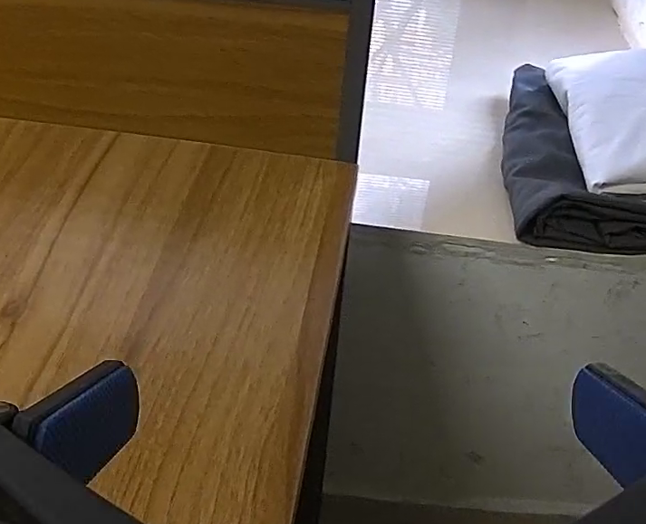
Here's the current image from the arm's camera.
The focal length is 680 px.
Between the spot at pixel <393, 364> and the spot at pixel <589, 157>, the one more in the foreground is the spot at pixel <589, 157>.
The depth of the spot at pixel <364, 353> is 73.1 centimetres.
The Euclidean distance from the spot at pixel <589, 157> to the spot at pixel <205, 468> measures 50.3 centimetres.
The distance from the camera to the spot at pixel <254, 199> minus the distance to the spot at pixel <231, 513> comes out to 15.0 centimetres.
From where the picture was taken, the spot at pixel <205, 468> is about 29.9 centimetres away.
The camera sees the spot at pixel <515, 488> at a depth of 89.1 centimetres.
